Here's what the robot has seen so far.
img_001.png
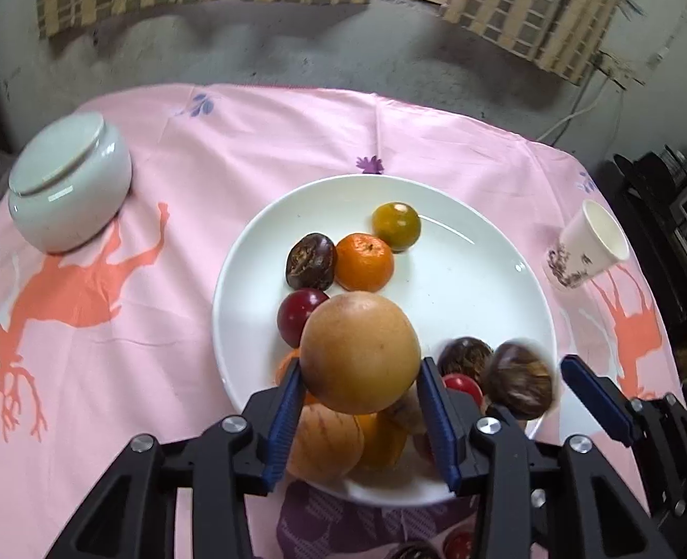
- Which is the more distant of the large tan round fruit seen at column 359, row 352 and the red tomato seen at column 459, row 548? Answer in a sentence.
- The more distant is the red tomato.
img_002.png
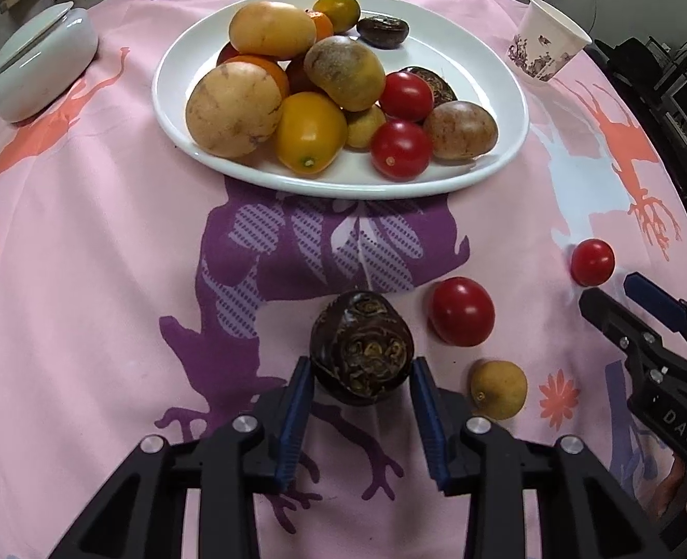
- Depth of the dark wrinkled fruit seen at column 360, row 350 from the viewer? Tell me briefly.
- Roughly 11.0 centimetres.
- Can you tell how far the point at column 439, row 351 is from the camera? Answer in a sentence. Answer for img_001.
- Its depth is about 22.6 centimetres.
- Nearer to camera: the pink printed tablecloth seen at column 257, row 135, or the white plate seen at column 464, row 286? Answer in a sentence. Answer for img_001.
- That's the white plate.
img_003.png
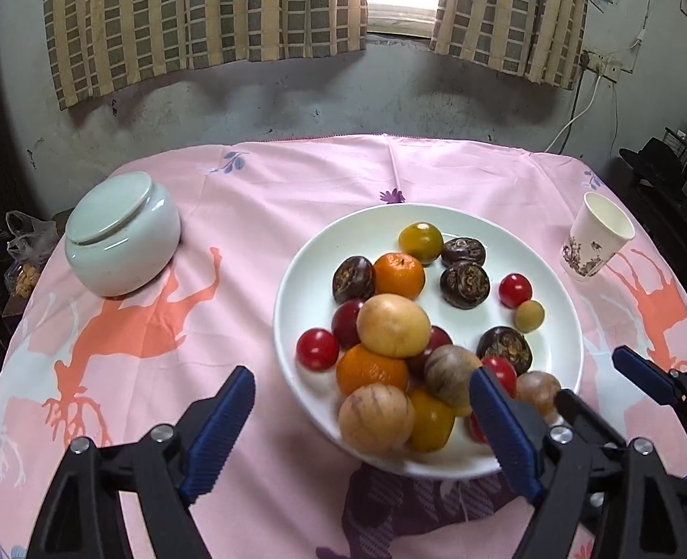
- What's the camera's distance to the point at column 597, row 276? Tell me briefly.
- Around 29.4 centimetres.
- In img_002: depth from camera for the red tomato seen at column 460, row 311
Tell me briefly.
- Estimated at 12.8 centimetres.
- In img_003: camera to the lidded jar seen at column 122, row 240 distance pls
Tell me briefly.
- Maybe 24.0 centimetres.
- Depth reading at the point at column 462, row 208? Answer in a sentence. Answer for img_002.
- Its depth is about 17.1 centimetres.
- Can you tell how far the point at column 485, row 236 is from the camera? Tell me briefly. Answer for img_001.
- Roughly 26.9 centimetres from the viewpoint.
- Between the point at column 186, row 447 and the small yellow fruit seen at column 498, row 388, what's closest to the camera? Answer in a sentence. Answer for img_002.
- It looks like the point at column 186, row 447 is nearer.
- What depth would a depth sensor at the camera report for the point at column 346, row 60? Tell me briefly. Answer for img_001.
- About 71.0 centimetres from the camera.
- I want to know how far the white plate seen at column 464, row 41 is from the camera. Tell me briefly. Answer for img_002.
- Approximately 20.6 centimetres.
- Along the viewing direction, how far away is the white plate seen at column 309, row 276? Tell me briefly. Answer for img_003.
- 26.6 centimetres.
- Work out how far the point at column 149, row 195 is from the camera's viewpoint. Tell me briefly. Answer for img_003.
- Close to 26.7 centimetres.
